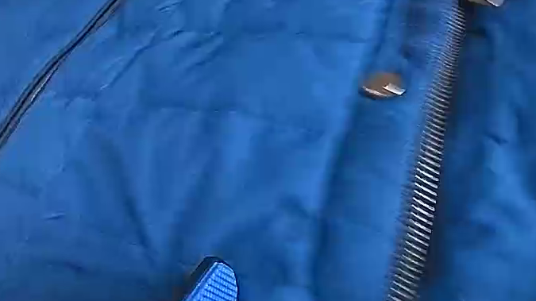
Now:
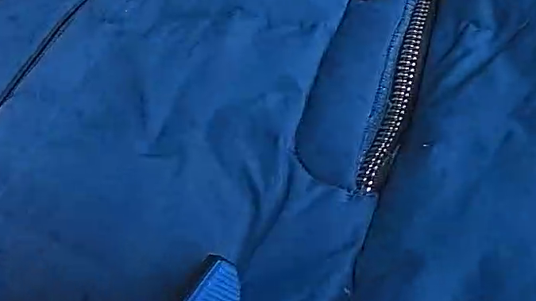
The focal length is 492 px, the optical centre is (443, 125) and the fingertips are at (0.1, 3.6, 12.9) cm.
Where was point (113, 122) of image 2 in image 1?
[102, 235]
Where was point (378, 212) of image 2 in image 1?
out of view
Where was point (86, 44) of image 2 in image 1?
[62, 123]
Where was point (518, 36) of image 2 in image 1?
out of view
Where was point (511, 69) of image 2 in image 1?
out of view
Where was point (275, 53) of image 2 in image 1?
[276, 163]
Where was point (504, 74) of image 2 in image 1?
[532, 209]
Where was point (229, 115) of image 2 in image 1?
[231, 240]
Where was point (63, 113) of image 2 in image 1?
[44, 210]
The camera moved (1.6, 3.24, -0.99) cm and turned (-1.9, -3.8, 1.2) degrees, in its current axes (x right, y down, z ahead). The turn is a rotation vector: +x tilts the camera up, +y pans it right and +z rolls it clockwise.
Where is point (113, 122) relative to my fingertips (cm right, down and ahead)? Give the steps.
Match in image 1: (102, 235)
Lens distortion: too large to triangulate
Estimated depth ≈ 14.2 cm
Right of the camera ≈ -11.4 cm
Down from the camera ≈ -0.1 cm
From the fingertips = (right, down, depth) - fingertips = (-11.4, -0.1, 14.2) - (0.1, 3.6, 12.9) = (-11.5, -3.7, 1.3) cm
Is that point where the fingertips would close? no
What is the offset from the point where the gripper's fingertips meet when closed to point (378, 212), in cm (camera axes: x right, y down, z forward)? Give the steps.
Match in image 1: out of view, so can't triangulate
Estimated depth ≈ 11.9 cm
Right of the camera = (x - centre x) · depth / focal length = (378 - 443) · 11.9 / 492 = -1.6 cm
Down from the camera = (y - centre y) · depth / focal length = (212 - 125) · 11.9 / 492 = 2.1 cm
From the fingertips = (right, down, depth) - fingertips = (-1.6, 2.1, 11.9) - (0.1, 3.6, 12.9) = (-1.7, -1.5, -1.0) cm
Is that point where the fingertips would close? maybe
